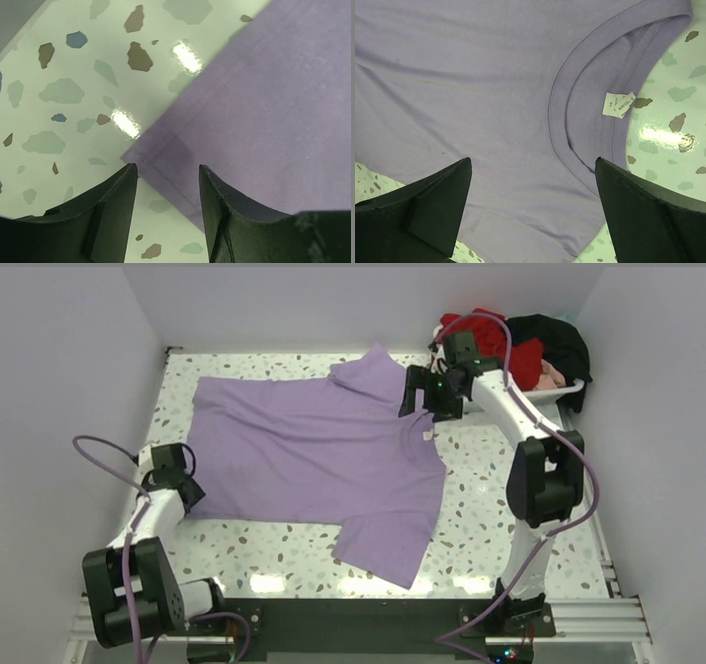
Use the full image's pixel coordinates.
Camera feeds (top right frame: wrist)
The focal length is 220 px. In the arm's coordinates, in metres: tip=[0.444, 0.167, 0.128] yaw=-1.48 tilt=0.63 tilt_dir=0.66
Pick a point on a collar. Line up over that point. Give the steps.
Collar: at (584, 109)
Where the gripper would land: (570, 118)
Gap right in the picture ≈ 0.016 m
Gap up in the picture ≈ 0.012 m
Picture right, in the arm's axes = (cos(yaw), sin(yaw)) = (cos(-1.48), sin(-1.48)) = (0.091, -0.996)
Picture up, in the arm's axes = (-sin(yaw), cos(yaw)) = (0.996, 0.091)
Move = gap right · picture right + gap up · picture up = 0.016 · (0.091, -0.996) + 0.012 · (0.996, 0.091) = (0.013, -0.015) m
Goal = tip + move = (0.444, 0.167) + (0.013, -0.015) = (0.457, 0.152) m
Length of the move = √(0.013² + (-0.015)²) = 0.01985 m
Lined up before the move (within 0.02 m)? 0.01985 < 0.02, so yes
